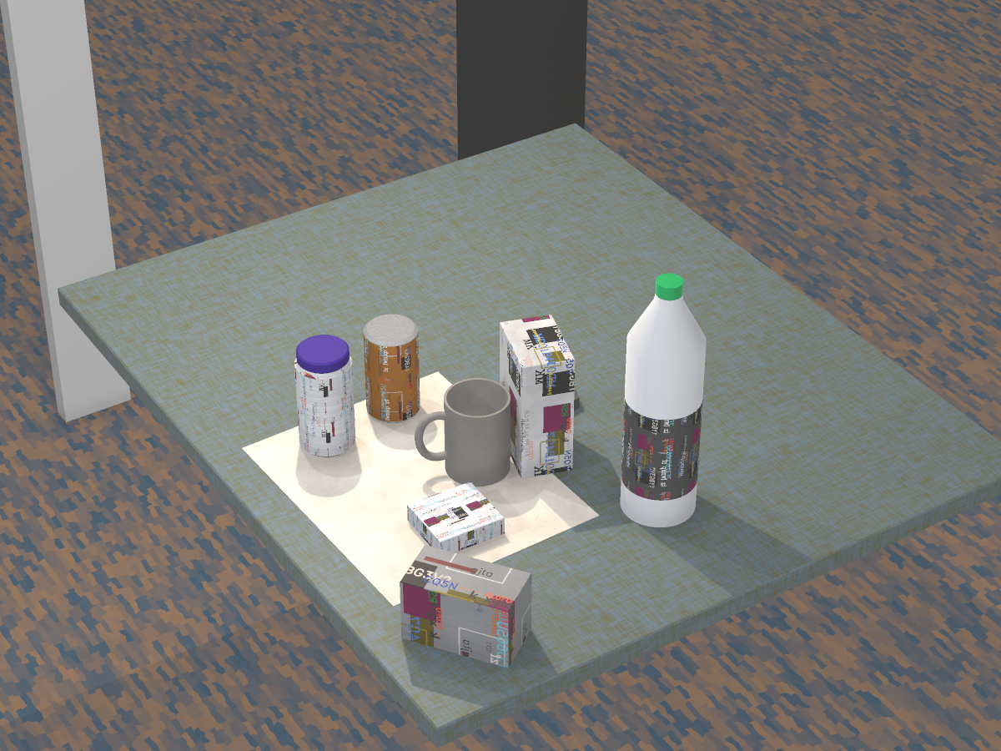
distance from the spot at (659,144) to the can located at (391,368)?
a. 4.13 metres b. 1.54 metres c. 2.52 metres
c. 2.52 metres
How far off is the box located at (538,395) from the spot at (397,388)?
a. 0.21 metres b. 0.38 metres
a. 0.21 metres
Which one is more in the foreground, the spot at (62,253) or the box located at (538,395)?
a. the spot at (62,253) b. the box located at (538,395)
b. the box located at (538,395)
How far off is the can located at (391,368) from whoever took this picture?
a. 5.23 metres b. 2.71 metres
b. 2.71 metres
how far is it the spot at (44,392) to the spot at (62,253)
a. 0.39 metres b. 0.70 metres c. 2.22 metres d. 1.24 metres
a. 0.39 metres
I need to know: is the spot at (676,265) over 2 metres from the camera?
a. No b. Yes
b. Yes
